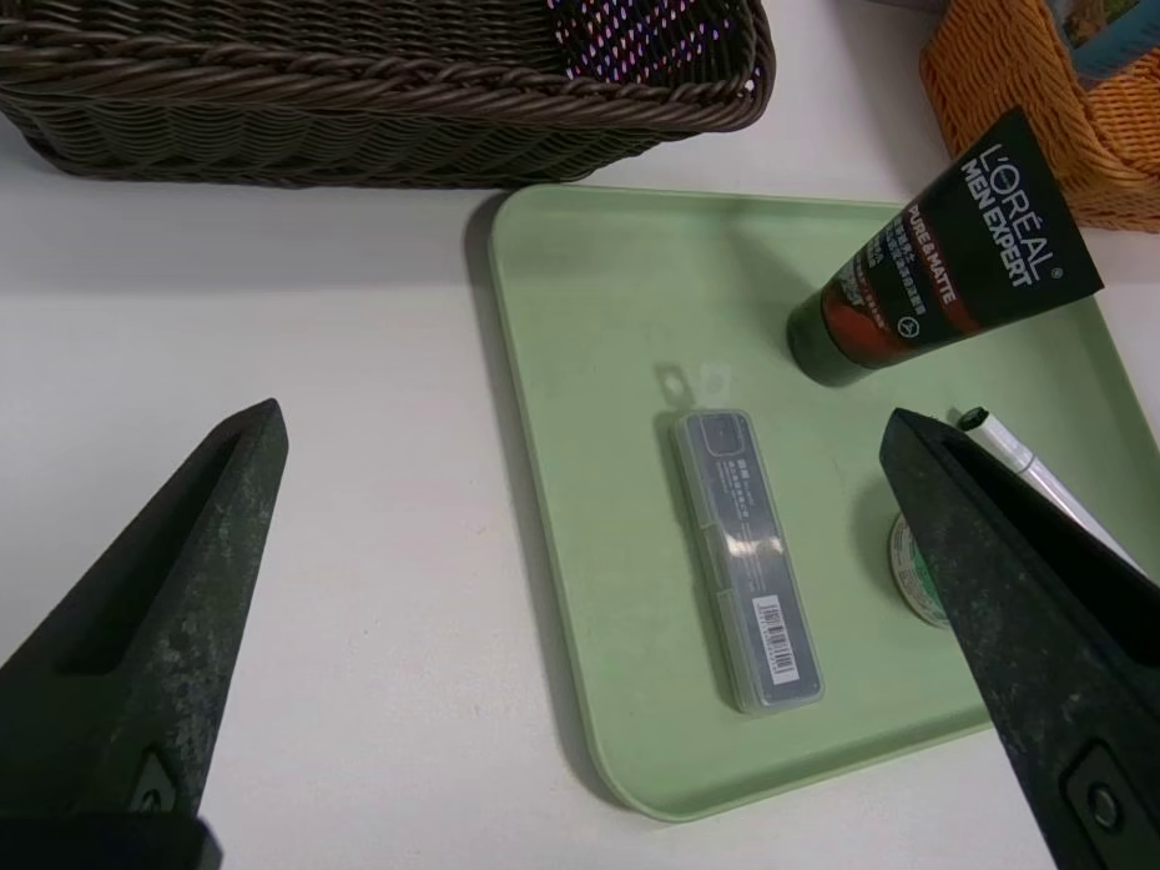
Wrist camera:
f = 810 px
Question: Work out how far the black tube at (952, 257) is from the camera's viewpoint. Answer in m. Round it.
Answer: 0.32 meters

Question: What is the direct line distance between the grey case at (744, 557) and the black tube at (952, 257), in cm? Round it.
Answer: 15 centimeters

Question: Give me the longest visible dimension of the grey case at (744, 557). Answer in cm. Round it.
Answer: 13 centimeters

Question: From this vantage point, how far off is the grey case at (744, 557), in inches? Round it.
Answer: 13 inches

